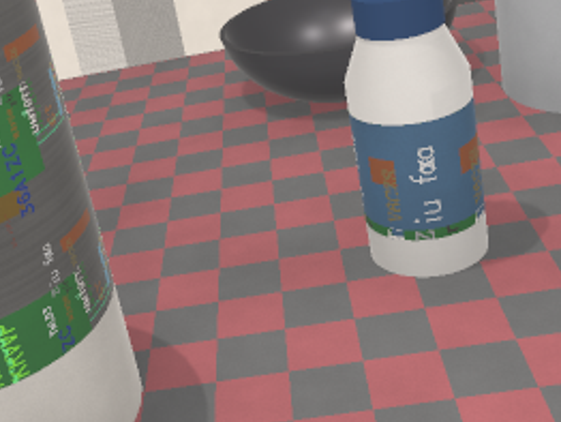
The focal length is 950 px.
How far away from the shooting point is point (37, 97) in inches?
9.73

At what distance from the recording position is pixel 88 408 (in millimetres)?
277

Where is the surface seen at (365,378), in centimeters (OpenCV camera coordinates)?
(2.6, 5.1, 30.2)

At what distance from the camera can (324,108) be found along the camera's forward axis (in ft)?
1.65

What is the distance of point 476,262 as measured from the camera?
350 millimetres

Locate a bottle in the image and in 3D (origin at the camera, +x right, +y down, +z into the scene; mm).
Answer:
(414, 131), at (44, -26, 320)

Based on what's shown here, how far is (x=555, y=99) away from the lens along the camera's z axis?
1.467 ft

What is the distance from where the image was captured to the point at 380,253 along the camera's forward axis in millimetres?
354

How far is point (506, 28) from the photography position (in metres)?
0.46

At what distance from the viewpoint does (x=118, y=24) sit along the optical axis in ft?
4.68

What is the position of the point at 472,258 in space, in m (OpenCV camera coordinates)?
(0.067, 0.016, 0.347)
